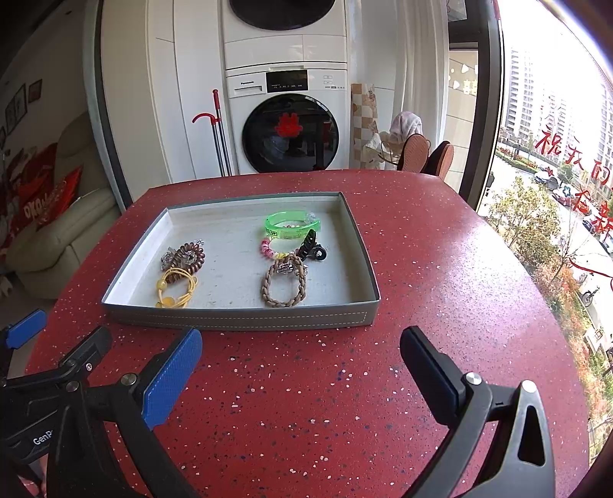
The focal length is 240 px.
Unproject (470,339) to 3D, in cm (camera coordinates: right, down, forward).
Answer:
(17.3, 7.9, 18.3)

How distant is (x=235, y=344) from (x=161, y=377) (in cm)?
13.9

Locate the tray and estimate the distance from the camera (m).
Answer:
(238, 319), 0.197 m

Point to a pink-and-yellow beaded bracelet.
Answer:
[270, 250]

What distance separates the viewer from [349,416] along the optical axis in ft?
0.49

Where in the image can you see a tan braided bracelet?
(284, 287)

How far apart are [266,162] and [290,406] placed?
121.8 centimetres

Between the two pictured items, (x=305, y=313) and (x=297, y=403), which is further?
(x=305, y=313)

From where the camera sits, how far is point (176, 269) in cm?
24.8

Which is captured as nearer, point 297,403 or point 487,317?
point 297,403

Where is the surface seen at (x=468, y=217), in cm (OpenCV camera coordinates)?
(31.4, -8.2, 35.1)

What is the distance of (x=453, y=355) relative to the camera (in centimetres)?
17.4

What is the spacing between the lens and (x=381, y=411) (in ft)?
0.49

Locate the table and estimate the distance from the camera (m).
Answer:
(422, 276), 0.255 m

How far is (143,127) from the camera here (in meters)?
0.72

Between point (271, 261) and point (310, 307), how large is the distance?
107 millimetres

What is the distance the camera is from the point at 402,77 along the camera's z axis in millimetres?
813

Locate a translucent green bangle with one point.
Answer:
[293, 224]

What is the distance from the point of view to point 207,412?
15.1cm

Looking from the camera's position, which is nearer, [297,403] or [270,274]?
[297,403]

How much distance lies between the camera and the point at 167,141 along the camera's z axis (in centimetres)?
83.8

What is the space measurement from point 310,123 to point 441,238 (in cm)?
99.2

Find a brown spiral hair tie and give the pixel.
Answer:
[190,256]
